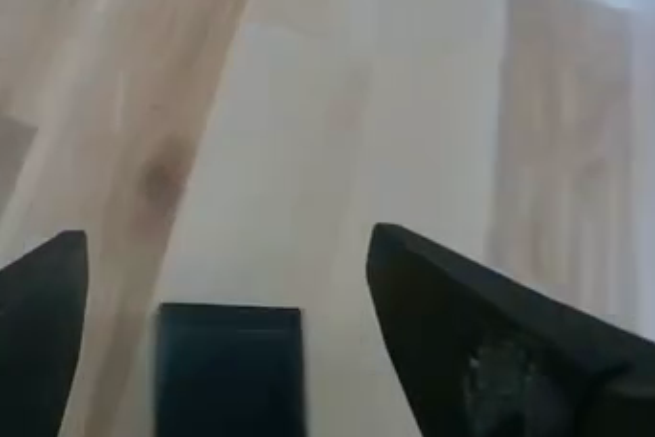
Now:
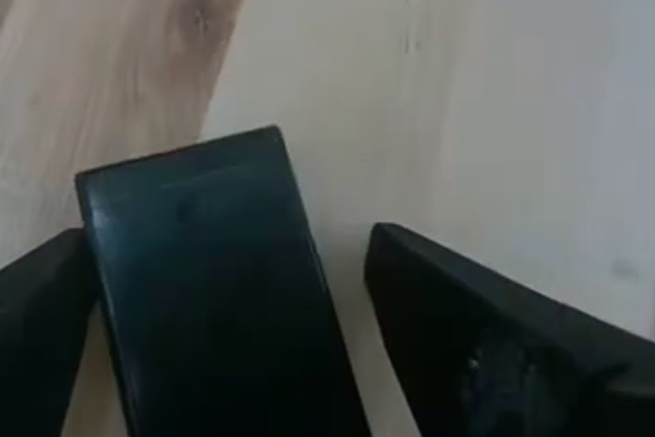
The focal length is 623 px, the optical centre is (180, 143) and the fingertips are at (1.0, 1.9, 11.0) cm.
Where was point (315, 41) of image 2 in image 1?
[240, 205]
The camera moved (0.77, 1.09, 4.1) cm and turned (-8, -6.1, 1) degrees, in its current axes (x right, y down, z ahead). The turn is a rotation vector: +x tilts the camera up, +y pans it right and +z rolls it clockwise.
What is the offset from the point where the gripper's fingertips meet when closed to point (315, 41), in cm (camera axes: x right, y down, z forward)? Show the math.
Same point in image 1: (240, 205)
Lens distortion: small
With the camera's turn undone = (240, 205) rotated by (8, 6.1, -1) degrees = (308, 116)
Parallax in y = 116 − 41 = 75 px
Pixels from centre = 116 − 143 = -27 px
Depth = (focal length × move down − pixels from centre × move ahead) ÷ parallax = (623 × 1.09 − (-27) × 4.1) ÷ 75 = (679.07 − (-110.7)) ÷ 75 = 789.77 ÷ 75 = 10.5 cm
Right of the camera = (x − centre x) × depth ÷ focal length = (315 − 180) × 10.5 ÷ 623 = 2.3 cm
Down from the camera = (y − centre y) × depth ÷ focal length = (41 − 143) × 10.5 ÷ 623 = -1.7 cm
Offset = (right, down, depth) − fingertips = (2.3, -1.7, 10.5) − (1.0, 1.9, 11.0) = (1.3, -3.6, -0.5) cm
If I closed now, would that point be between the fingertips? no
